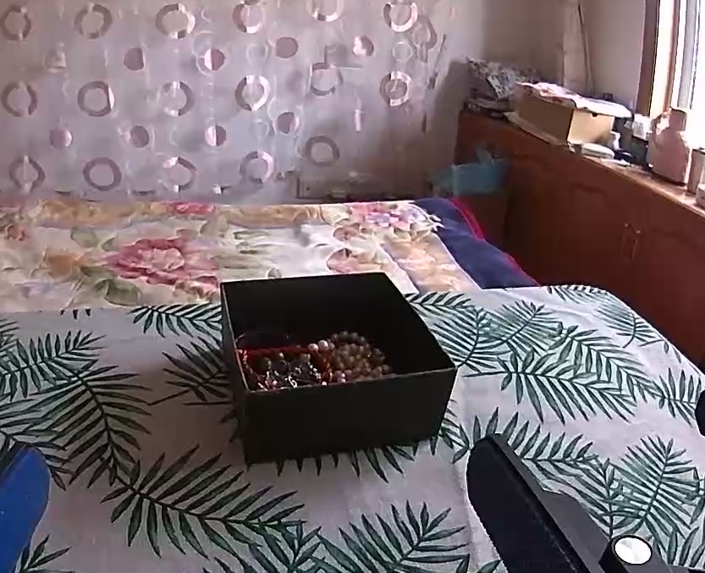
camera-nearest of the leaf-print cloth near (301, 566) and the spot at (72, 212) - the leaf-print cloth near (301, 566)
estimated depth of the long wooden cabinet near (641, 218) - 143.3 cm
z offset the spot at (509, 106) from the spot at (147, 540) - 186.3 cm
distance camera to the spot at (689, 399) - 39.1 cm
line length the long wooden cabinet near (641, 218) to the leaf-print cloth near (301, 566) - 155.6 cm
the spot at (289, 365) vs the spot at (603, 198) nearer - the spot at (289, 365)
